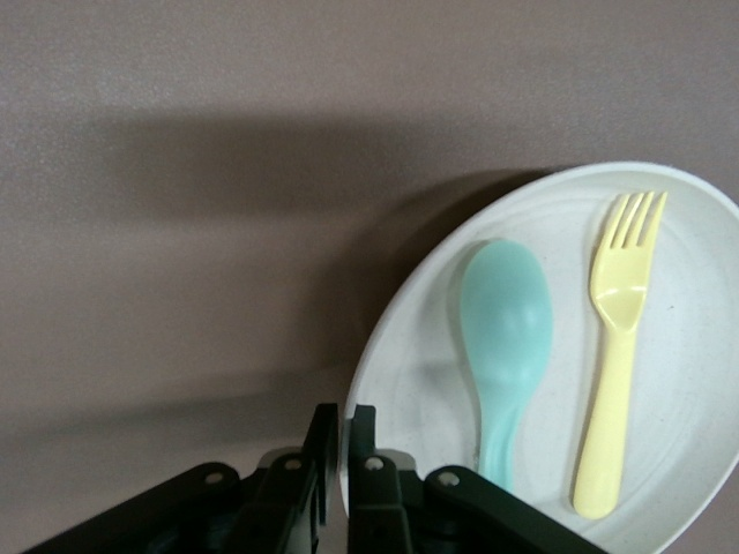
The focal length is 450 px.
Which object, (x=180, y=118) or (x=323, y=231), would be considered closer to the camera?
(x=180, y=118)

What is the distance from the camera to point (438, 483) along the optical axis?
0.109 meters

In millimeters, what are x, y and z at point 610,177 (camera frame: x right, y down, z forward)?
(86, -38, 161)

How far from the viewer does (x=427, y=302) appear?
0.167 m

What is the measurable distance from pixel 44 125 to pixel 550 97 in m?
0.165

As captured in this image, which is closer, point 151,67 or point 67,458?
point 151,67

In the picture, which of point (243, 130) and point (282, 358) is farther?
point (282, 358)

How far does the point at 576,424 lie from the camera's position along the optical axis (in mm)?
206

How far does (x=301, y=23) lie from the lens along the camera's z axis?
136mm

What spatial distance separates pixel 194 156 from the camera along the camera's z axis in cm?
13.8

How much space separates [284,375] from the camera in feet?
0.540

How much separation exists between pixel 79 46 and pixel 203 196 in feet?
0.166

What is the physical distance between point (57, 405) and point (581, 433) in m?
0.212

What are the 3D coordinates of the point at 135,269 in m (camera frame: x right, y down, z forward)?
(-0.075, -0.004, 0.141)

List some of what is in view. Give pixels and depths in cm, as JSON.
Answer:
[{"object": "plate", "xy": [693, 346], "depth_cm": 21.0}, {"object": "fork", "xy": [618, 346], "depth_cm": 19.3}]

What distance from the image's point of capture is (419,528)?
0.109m

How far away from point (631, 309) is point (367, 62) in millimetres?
145

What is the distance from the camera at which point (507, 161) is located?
0.551ft
